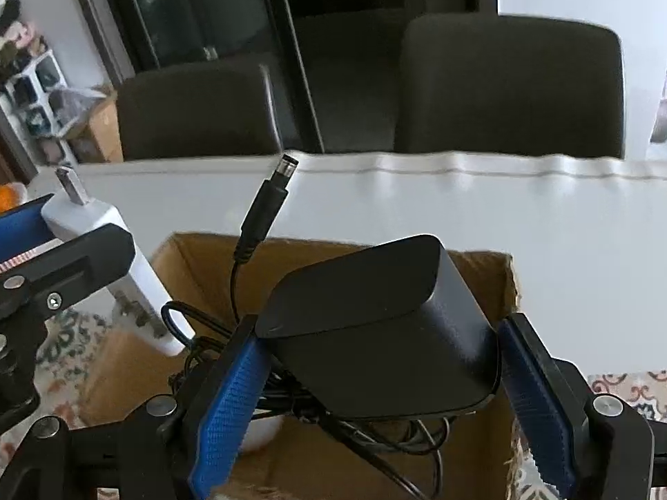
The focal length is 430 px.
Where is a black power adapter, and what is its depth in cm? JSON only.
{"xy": [394, 313], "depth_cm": 9.0}
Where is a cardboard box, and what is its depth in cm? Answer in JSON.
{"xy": [302, 472], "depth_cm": 27.8}
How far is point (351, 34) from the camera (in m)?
2.792
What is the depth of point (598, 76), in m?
0.593
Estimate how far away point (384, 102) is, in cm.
205.7
